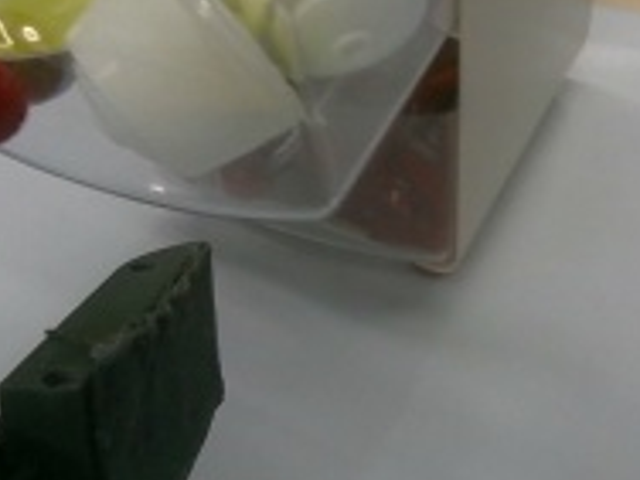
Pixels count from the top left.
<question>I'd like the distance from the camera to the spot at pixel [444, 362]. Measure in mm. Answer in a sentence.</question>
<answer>The depth is 236 millimeters.</answer>
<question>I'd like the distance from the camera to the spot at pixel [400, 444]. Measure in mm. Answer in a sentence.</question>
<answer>The depth is 218 millimeters.</answer>
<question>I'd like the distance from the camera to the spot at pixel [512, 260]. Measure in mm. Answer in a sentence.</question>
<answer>The depth is 263 millimeters.</answer>
